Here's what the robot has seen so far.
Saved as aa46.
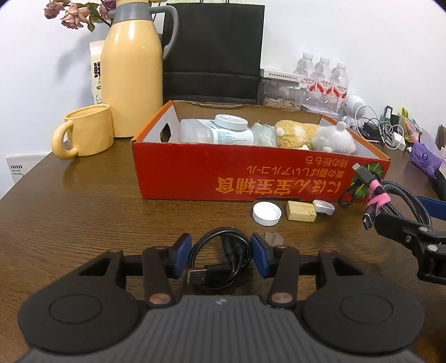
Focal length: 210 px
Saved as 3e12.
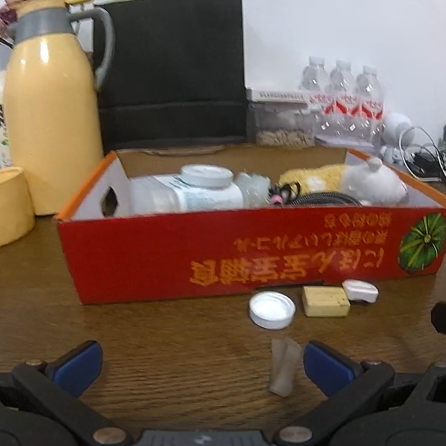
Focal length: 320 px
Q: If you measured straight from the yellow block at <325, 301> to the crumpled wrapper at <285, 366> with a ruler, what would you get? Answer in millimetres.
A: Approx. 65 mm.
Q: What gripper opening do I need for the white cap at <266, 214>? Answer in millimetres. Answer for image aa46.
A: Approx. 31 mm.
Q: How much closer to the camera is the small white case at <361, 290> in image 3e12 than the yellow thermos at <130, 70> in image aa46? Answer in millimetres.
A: 115 mm.
